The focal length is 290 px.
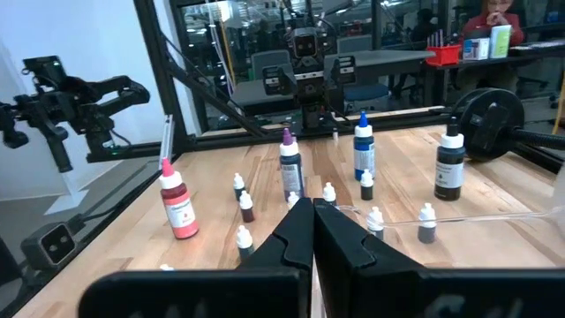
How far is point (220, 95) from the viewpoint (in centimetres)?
75.3

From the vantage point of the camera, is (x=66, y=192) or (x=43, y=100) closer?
(x=43, y=100)

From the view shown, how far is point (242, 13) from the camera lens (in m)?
3.333

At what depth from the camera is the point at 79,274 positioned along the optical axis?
372mm

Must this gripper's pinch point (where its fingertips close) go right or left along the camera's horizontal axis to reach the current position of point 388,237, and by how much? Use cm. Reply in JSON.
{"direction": "right", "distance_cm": 11.7}

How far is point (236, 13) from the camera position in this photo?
3334mm

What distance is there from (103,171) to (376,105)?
3.117 meters

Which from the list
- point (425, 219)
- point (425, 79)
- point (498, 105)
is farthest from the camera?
point (425, 79)

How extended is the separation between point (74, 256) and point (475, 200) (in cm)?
58.0

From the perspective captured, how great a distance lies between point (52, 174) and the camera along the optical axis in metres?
2.737

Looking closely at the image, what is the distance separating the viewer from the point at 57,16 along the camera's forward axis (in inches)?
97.66

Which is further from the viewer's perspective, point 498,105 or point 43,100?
point 43,100

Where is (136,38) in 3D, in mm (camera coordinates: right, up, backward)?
(-1566, 1258, -2932)

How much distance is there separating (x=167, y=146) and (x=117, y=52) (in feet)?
9.421

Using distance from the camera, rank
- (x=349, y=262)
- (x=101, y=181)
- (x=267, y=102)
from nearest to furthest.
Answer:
(x=349, y=262) < (x=267, y=102) < (x=101, y=181)

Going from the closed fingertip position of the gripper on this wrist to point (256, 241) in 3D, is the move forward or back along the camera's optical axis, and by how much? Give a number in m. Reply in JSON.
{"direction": "forward", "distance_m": 0.281}

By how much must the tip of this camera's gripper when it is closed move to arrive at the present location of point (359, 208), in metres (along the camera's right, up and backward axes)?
(0.097, -0.053, -0.326)

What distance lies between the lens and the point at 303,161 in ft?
2.058

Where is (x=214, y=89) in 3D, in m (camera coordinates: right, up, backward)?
(-0.196, 0.187, -0.753)

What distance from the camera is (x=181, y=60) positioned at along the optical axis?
74.9 centimetres

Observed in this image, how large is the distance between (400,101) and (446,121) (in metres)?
2.643

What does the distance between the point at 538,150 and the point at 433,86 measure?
260.3 cm

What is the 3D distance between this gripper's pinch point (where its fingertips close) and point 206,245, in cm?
32.7

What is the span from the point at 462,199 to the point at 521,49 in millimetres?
2382

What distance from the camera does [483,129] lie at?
483mm

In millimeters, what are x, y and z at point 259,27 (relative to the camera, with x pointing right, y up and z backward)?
(-340, 1573, -3391)

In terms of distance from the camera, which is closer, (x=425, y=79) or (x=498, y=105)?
(x=498, y=105)
